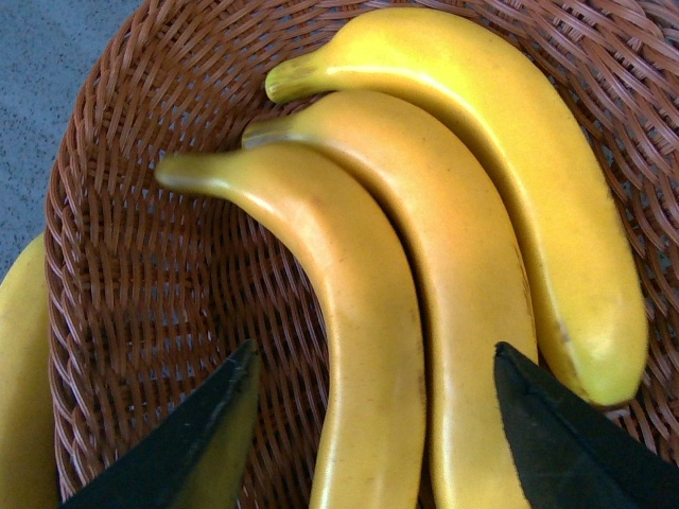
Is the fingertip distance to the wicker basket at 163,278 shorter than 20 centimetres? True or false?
True
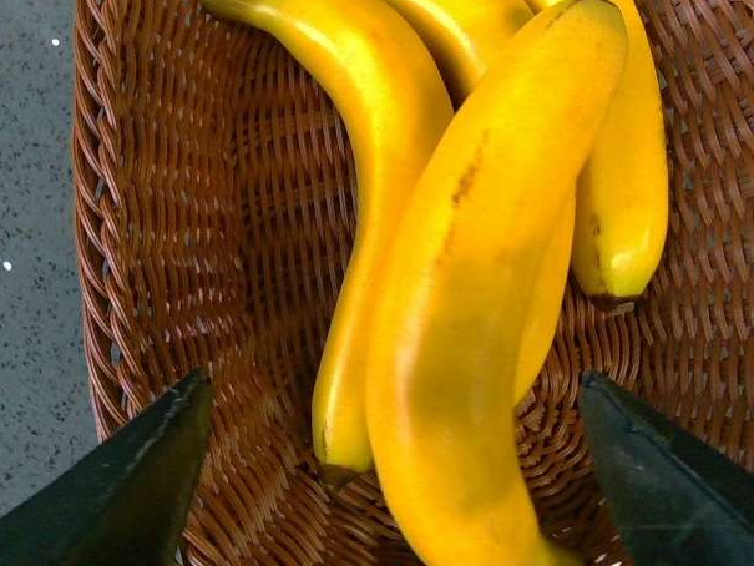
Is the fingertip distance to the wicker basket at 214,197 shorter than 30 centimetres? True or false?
True
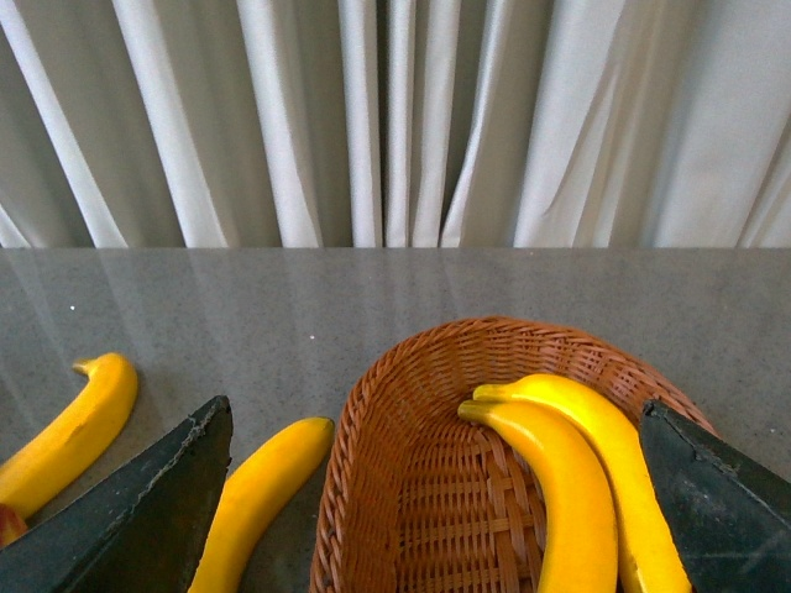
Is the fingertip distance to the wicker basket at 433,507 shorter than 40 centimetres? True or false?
True
